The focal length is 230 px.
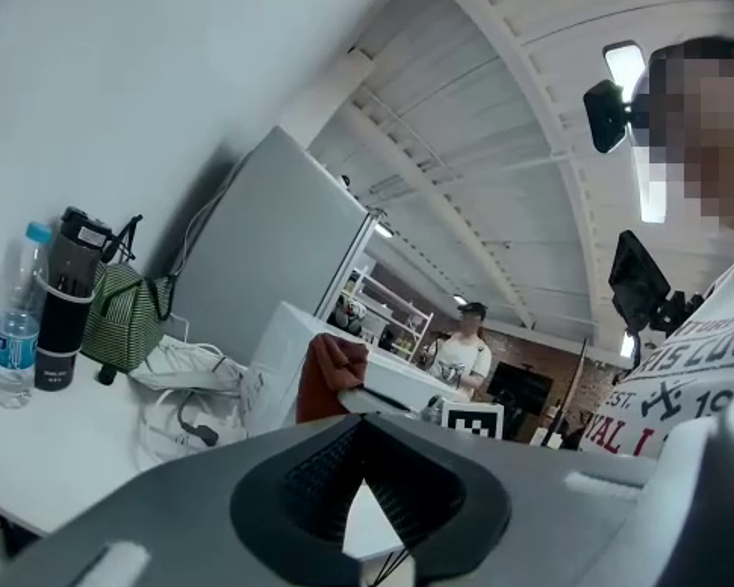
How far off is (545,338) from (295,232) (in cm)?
479.0

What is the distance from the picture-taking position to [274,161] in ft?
2.159

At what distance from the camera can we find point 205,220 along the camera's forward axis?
587 millimetres

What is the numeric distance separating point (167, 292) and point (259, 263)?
31.0 centimetres

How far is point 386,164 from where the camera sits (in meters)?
2.637

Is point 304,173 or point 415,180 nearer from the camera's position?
point 304,173

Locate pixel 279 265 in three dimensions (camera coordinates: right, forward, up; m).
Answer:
(-0.301, 0.753, 0.099)

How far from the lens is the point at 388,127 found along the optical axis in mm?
2075

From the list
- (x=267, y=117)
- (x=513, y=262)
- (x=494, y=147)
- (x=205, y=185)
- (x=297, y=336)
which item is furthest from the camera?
(x=513, y=262)

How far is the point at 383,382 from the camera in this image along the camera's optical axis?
364mm

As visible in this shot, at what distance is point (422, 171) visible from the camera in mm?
2468

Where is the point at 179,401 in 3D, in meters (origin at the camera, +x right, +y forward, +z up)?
(-0.335, 0.310, -0.191)

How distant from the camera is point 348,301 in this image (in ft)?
7.520

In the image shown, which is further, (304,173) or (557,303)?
(557,303)

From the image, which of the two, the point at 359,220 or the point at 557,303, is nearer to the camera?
the point at 359,220

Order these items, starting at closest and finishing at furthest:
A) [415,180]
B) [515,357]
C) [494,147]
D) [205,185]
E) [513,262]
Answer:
1. [205,185]
2. [494,147]
3. [415,180]
4. [513,262]
5. [515,357]

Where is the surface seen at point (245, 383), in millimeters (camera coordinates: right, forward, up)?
(-289, 480, -214)

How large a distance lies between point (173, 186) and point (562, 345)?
5249 millimetres

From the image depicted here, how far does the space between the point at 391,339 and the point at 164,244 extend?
3088 mm

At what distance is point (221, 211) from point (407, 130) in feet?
7.045

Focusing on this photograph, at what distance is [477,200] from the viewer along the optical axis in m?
2.454

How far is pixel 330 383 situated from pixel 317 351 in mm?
42

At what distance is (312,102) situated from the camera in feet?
3.996
